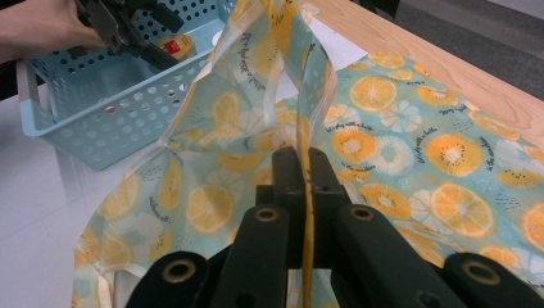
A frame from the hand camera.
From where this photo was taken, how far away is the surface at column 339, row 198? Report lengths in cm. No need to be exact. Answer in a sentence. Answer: The camera's distance to the surface at column 339, row 198 comes out to 8 cm.
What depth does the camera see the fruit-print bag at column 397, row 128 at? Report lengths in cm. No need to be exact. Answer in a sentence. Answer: The z-distance from the camera to the fruit-print bag at column 397, row 128 is 30 cm.
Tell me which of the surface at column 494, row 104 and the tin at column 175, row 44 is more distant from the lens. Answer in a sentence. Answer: Of the pair the surface at column 494, row 104 and the tin at column 175, row 44, the one farther out is the tin at column 175, row 44.
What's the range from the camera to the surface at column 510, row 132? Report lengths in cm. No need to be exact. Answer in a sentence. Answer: The scene depth at the surface at column 510, row 132 is 27 cm.
